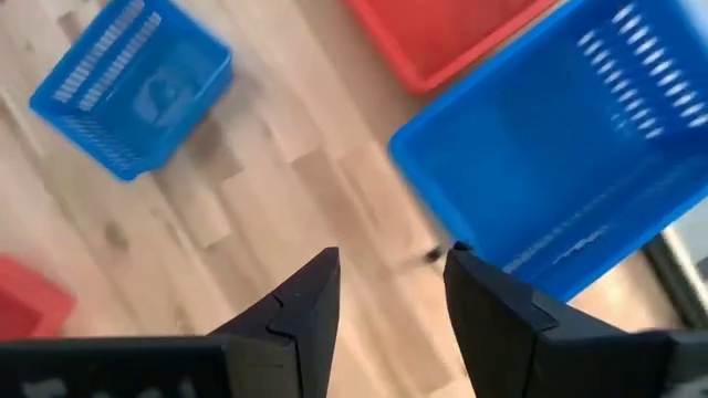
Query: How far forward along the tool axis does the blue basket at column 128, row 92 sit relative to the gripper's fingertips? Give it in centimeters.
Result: 28.4 cm
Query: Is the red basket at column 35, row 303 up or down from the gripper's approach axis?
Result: down
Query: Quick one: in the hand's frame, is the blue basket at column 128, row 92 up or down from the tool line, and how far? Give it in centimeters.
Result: 3.1 cm up
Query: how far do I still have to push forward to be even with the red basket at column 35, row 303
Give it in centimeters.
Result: 17.0 cm
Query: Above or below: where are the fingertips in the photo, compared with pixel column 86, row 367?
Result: above
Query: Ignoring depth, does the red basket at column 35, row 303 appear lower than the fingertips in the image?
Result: yes
